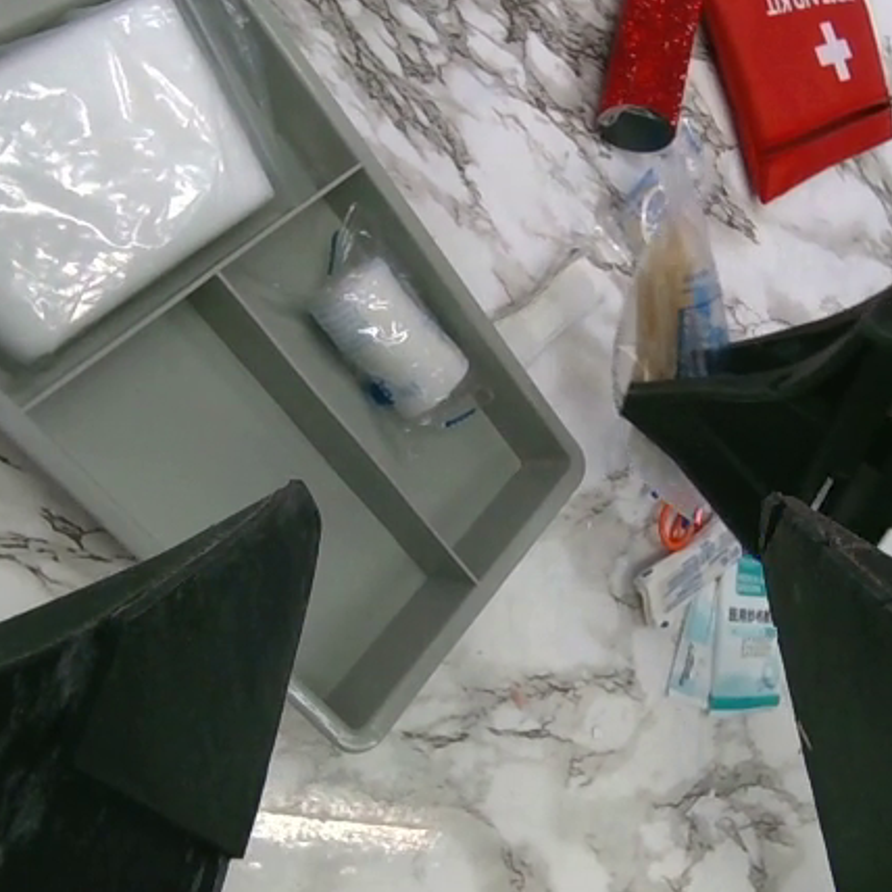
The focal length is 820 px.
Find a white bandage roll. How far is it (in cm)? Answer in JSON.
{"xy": [363, 309], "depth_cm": 28.1}
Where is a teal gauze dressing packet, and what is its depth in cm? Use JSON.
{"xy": [749, 659], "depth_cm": 44.2}
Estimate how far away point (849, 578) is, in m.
0.104
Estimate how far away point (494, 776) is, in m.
0.340
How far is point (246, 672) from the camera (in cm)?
12.0
